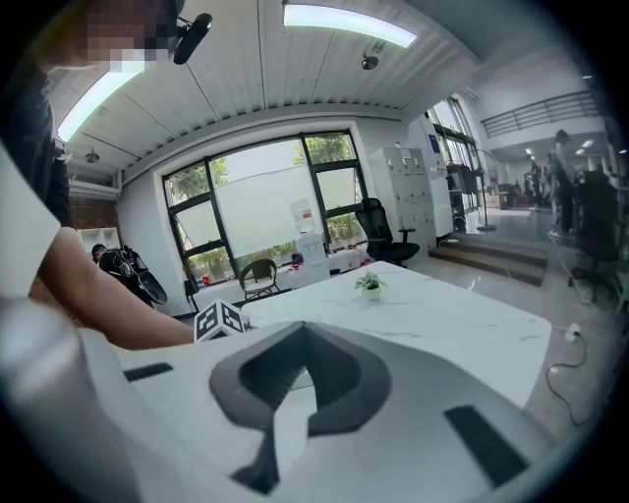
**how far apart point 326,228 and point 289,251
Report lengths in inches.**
30.5

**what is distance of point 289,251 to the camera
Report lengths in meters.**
2.593

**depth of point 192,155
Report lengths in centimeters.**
176.8

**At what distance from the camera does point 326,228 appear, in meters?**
2.537

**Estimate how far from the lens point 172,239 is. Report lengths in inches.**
79.2

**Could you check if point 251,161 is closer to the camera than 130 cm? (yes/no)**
no

